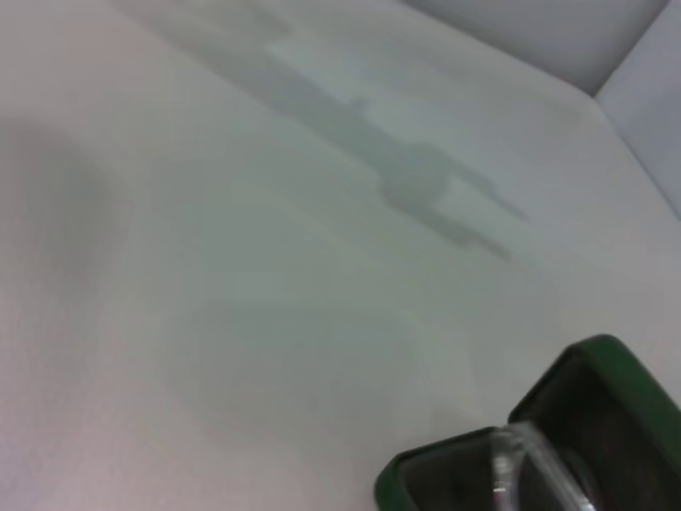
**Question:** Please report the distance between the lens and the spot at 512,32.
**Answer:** 66.5 cm.

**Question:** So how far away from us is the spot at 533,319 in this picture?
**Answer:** 36.5 cm.

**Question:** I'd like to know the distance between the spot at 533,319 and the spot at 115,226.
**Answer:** 22.8 cm.

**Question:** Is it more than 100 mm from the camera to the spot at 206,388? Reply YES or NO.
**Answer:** YES.

